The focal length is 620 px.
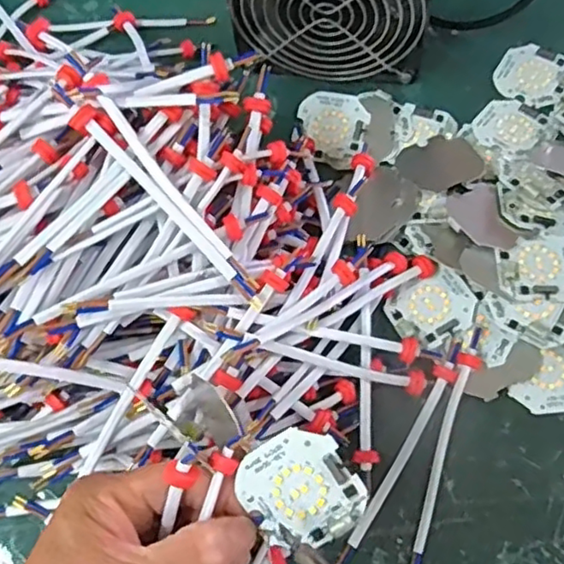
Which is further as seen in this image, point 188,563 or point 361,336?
point 361,336

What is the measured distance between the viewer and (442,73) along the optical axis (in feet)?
1.367

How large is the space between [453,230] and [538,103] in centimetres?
11.8

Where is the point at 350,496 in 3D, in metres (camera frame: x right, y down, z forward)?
(0.028, 0.088, 0.255)

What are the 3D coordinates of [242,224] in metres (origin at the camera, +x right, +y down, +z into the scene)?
(-0.020, -0.029, 0.312)

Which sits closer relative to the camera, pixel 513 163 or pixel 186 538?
pixel 186 538

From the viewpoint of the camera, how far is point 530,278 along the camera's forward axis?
1.112 feet

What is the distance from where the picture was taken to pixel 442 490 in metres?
0.323

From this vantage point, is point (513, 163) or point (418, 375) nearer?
point (418, 375)

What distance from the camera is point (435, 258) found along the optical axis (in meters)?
0.358

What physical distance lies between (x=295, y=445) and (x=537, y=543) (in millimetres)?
151

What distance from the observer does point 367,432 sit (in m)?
0.329

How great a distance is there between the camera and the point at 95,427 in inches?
12.14

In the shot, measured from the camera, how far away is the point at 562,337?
32.8 cm

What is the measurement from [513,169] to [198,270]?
0.675 ft

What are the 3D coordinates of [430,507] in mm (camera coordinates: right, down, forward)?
(76, 115, 317)

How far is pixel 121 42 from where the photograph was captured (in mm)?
439

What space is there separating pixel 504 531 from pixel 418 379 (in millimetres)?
87

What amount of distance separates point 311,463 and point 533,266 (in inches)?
6.89

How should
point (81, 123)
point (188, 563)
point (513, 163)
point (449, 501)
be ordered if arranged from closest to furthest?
point (188, 563) < point (81, 123) < point (449, 501) < point (513, 163)

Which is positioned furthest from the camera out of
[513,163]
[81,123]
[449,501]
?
[513,163]

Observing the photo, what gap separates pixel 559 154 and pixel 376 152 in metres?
0.112

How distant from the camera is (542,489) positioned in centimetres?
32.1
